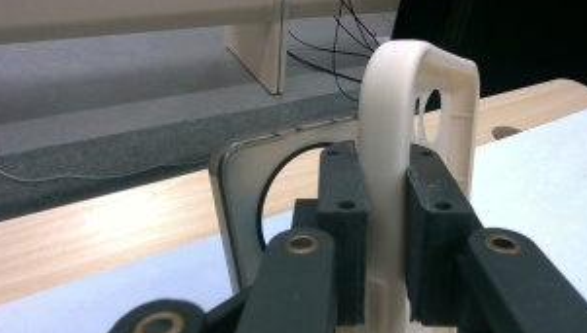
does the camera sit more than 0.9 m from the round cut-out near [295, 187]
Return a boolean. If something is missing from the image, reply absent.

false

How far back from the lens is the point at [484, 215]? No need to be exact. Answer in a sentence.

The depth of the point at [484, 215] is 0.33 m.

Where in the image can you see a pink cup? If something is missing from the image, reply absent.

absent

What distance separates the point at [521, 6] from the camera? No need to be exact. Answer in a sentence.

The distance from the camera to the point at [521, 6] is 1.22 m.

